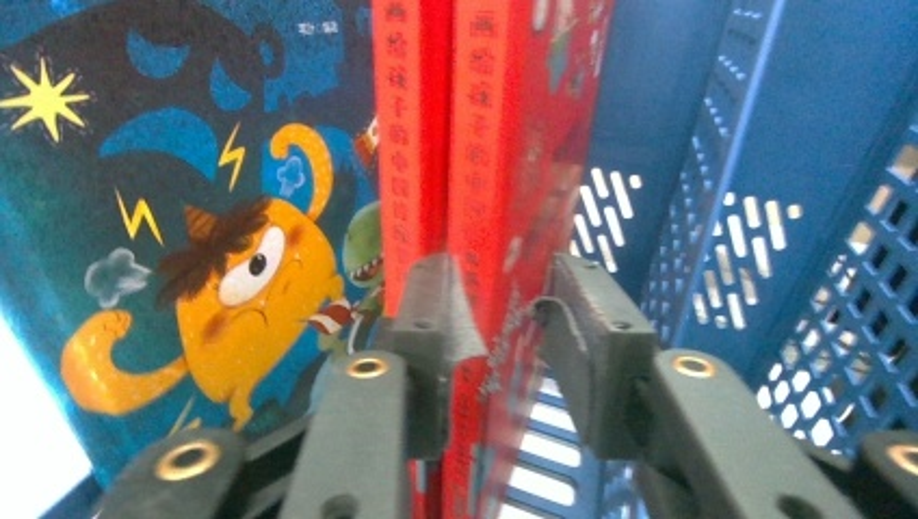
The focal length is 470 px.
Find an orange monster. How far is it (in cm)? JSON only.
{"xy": [185, 249], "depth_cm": 14.8}
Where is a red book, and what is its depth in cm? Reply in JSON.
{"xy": [509, 163], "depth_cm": 8.3}
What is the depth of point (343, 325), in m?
0.242
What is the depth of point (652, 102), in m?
0.245
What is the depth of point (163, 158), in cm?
13.4
